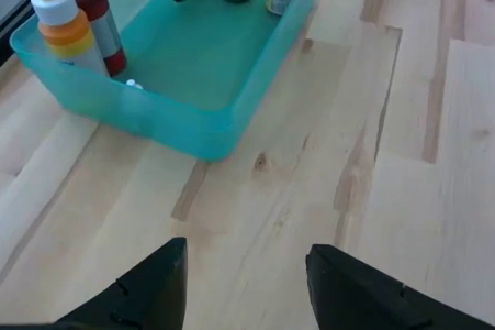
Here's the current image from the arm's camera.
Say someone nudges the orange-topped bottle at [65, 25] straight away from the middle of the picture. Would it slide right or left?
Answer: left
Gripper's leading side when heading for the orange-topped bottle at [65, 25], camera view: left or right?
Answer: left
